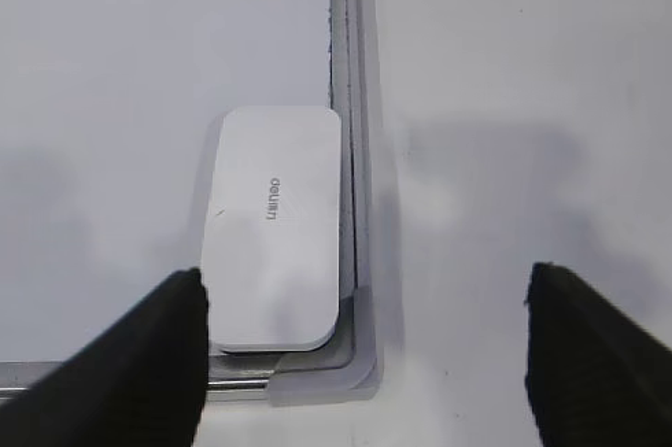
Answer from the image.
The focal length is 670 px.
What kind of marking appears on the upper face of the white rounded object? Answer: Small grey printed lettering
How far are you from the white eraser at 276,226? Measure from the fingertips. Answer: 184 millimetres
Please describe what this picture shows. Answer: A white rounded rectangular object rests at the corner of a metal-framed white board, with two dark gripper fingers visible at the edges of the view.
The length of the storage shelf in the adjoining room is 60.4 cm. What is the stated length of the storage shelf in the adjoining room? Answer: 60.4 cm
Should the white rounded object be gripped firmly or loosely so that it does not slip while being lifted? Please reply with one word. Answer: Firmly
